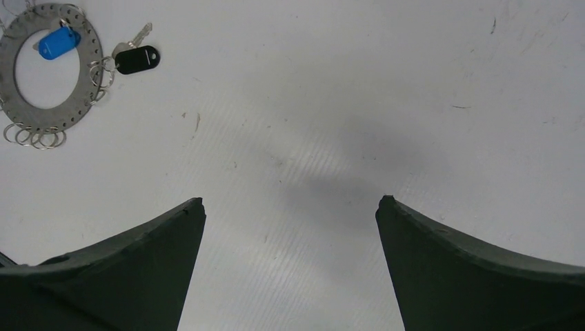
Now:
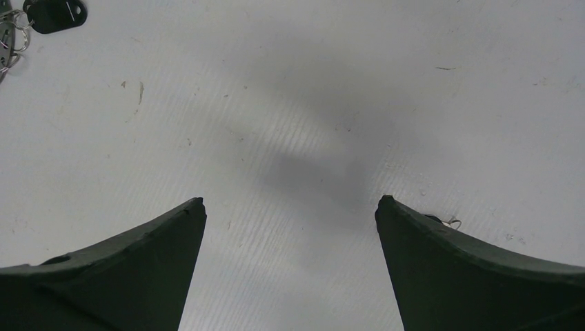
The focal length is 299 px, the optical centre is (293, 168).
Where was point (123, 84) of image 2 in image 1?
[183, 115]
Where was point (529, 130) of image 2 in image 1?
[541, 163]
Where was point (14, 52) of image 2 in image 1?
[101, 89]
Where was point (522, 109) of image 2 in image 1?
[533, 143]
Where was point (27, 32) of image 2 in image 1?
[112, 73]
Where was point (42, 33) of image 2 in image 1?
[123, 74]
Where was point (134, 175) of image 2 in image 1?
[187, 191]
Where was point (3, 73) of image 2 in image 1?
[91, 105]
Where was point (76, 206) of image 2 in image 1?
[136, 216]
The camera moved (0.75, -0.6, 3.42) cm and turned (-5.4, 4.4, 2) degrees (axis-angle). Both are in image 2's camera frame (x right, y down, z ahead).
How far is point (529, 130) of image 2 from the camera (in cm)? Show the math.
Match in image 1: (541, 163)
Lens distortion: small
With the camera's turn undone = (541, 163) rotated by (5.4, -4.4, -2) degrees = (505, 128)
Parallax in x = 505 − 529 = -24 px
Pixels from centre = 505 − 293 = 212 px
Depth = (focal length × move right − pixels from centre × move ahead) ÷ parallax = (299 × 0.75 − 212 × 3.42) ÷ (-24) = (224.25 − 725.04) ÷ (-24) = -500.79 ÷ (-24) = 20.9 cm
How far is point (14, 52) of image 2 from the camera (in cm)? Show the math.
Match in image 1: (101, 89)
Lens distortion: small
With the camera's turn undone = (101, 89) rotated by (5.4, -4.4, -2) degrees = (57, 60)
Parallax in x = 57 − 14 = 43 px
Pixels from centre = 57 − 293 = -236 px
Depth = (focal length × move right − pixels from centre × move ahead) ÷ parallax = (299 × 0.75 − (-236) × 3.42) ÷ 43 = (224.25 − (-807.12)) ÷ 43 = 1031.37 ÷ 43 = 24.0 cm
